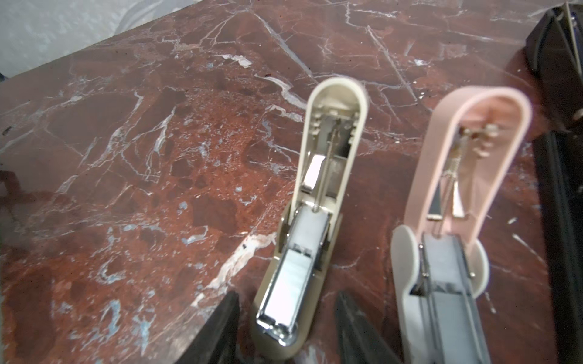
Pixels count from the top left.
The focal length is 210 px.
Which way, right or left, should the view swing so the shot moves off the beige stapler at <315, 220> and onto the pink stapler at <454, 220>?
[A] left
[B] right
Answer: B
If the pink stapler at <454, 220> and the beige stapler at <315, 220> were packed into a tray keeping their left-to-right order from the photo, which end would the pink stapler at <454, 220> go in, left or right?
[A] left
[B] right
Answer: B
